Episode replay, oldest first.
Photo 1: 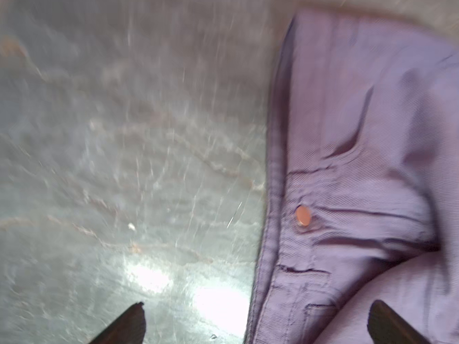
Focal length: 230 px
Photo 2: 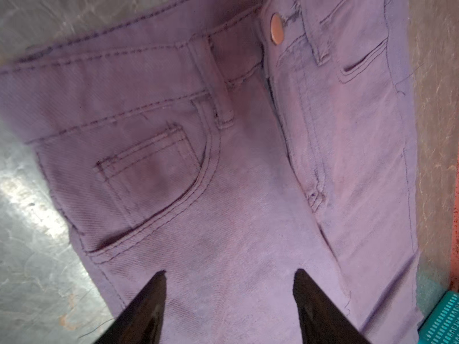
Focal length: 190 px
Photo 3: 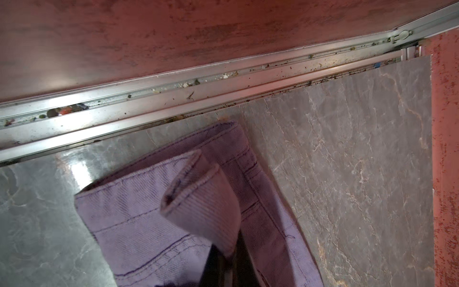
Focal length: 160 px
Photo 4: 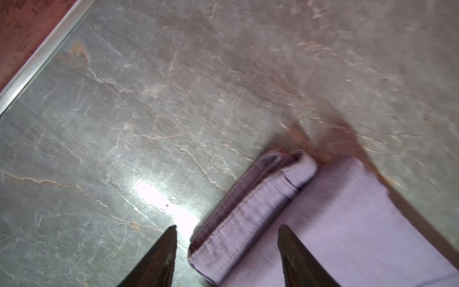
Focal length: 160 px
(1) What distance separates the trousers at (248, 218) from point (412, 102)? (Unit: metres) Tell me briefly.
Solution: Approximately 0.242 m.
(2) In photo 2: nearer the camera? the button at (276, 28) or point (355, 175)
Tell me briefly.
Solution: The button at (276, 28), I think.
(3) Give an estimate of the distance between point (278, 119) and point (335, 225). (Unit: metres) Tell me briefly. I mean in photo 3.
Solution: It comes to 0.190 m.
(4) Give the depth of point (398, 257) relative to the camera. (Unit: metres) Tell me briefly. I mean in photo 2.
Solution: Maybe 0.353 m.
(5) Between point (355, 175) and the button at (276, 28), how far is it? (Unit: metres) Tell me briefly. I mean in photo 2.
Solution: Estimated: 0.183 m.
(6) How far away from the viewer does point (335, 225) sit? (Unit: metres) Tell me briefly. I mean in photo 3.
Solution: Looks like 0.252 m.
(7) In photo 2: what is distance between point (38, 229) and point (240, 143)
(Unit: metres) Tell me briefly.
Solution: Around 0.137 m.
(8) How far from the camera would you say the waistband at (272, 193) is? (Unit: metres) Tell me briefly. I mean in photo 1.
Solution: I'd say 0.217 m.
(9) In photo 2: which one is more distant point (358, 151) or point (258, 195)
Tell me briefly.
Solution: Point (358, 151) is more distant.
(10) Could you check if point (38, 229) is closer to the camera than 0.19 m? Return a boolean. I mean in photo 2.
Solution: True
